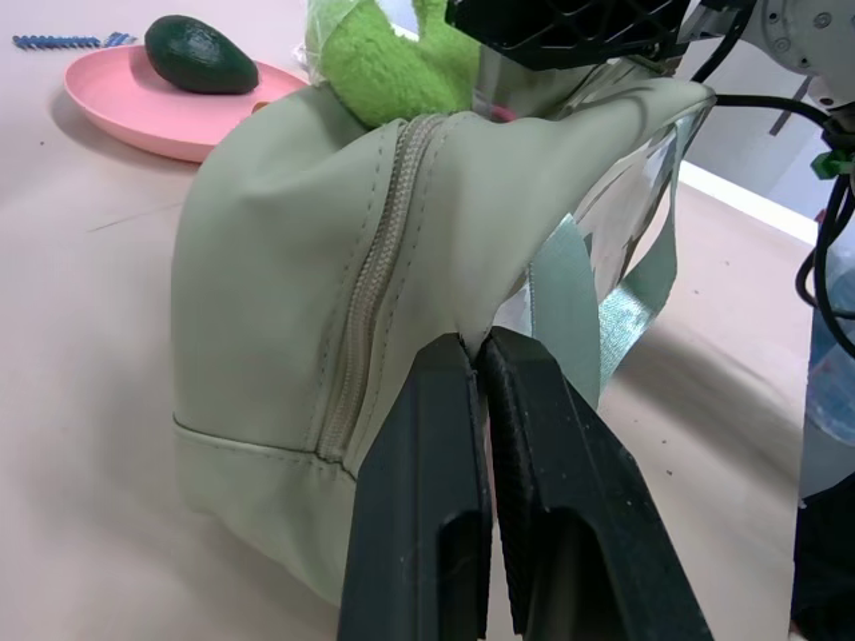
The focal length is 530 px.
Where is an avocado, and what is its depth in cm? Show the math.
Pixel: (201, 52)
Opposite edges: (179, 88), (220, 33)
Size in pixels = √((220 - 179)² + (88 - 33)²) = 69 px
Actual size ≈ 5.8 cm
Distance from the camera = focal length · actual size / size in pixels = 530 · 5.8 / 69 = 44.6 cm
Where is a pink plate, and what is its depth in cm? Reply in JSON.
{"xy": [147, 112], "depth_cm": 40.1}
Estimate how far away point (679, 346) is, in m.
0.36
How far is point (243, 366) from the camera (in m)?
0.13
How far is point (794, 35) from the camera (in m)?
0.23
